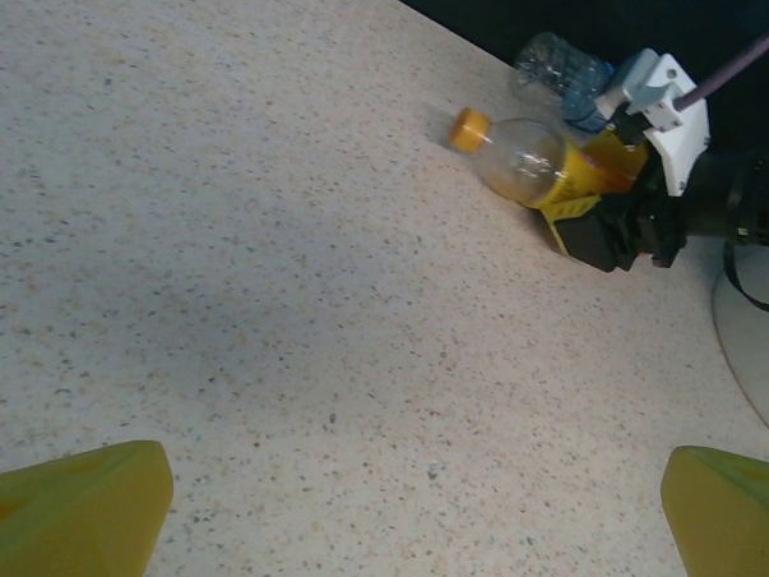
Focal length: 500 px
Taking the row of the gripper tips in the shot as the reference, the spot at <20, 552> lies below it.
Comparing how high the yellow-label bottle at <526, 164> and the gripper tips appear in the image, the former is higher.
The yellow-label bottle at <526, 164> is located 330 mm from the end effector's fingertips.
